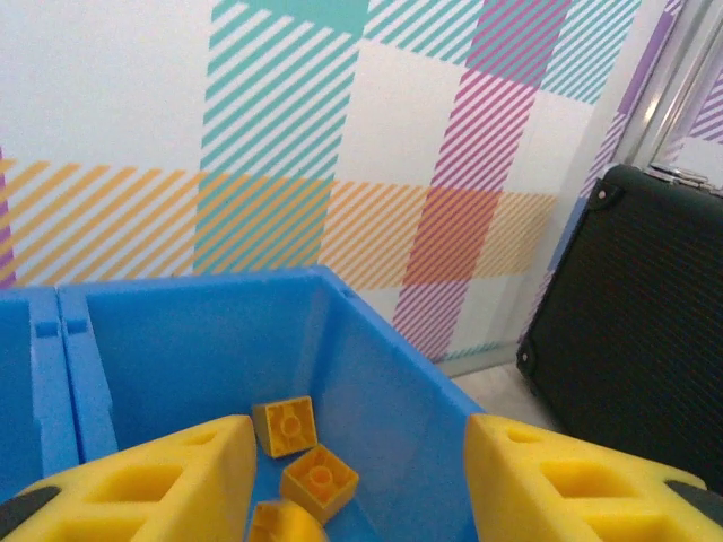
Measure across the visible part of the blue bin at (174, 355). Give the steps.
Physical size ≈ 15.9 cm
Opposite edges: (75, 400), (475, 405)
Size in the image = √((475 − 75)² + (405 − 400)²) = 400 px
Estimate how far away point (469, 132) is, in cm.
34.1
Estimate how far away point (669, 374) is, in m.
0.268
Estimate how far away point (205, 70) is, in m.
0.225
